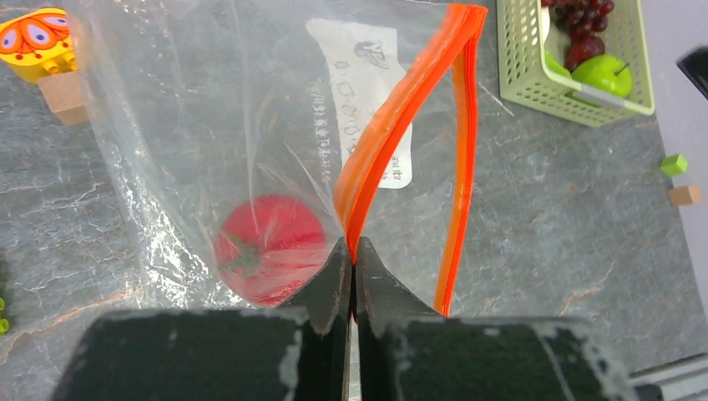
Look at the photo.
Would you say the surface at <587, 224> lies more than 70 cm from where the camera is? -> no
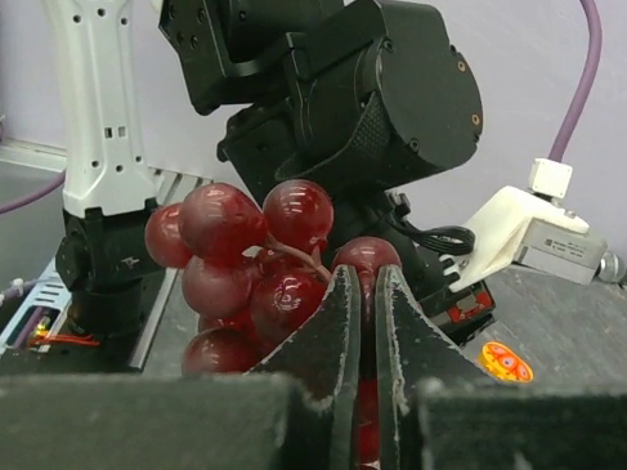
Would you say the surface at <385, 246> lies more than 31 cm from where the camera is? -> no
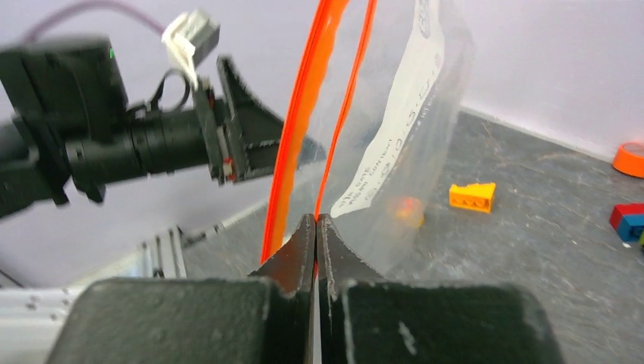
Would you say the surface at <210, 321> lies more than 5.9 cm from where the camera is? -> no
